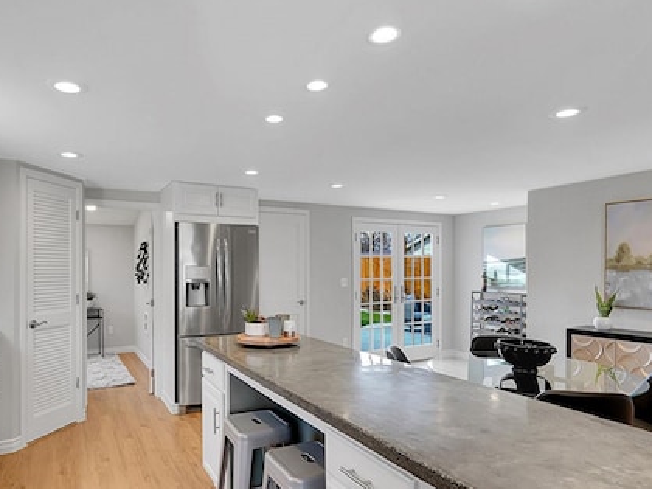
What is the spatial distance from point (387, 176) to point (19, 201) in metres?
3.13

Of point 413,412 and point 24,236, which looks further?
point 24,236

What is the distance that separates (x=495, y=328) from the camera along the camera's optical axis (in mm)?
6599

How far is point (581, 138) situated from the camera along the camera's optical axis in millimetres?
3312

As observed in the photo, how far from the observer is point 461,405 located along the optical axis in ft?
4.62

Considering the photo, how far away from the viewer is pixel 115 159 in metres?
3.37

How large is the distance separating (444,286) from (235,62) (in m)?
6.01

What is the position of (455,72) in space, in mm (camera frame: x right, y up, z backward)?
(551, 744, -2121)

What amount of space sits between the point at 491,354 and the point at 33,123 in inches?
143

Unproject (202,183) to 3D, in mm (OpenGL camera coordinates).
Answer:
(-1239, 593, -4428)

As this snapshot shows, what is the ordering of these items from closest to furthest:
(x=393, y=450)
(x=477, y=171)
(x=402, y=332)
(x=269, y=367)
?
(x=393, y=450)
(x=269, y=367)
(x=477, y=171)
(x=402, y=332)

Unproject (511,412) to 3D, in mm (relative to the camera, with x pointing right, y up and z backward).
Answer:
(534, -494, -1359)

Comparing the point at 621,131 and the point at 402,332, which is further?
the point at 402,332

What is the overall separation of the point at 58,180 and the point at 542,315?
204 inches

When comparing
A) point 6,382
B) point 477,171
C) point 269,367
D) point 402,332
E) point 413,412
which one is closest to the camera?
point 413,412

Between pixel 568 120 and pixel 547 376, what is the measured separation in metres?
1.65

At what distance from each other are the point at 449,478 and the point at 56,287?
3.67m

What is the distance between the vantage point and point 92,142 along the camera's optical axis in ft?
9.56

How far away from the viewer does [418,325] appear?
708 cm

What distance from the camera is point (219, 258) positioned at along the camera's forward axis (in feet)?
14.7

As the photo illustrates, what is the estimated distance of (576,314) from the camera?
5.05 metres

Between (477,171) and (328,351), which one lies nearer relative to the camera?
(328,351)

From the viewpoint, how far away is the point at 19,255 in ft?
10.7
